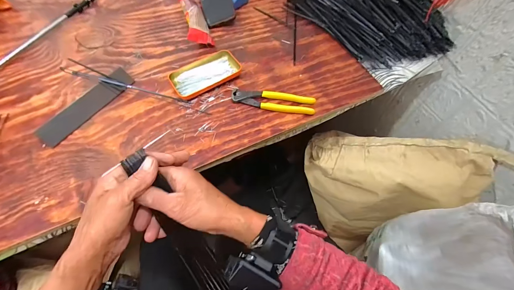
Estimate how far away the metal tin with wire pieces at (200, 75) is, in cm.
52.2
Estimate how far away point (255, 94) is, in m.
0.485
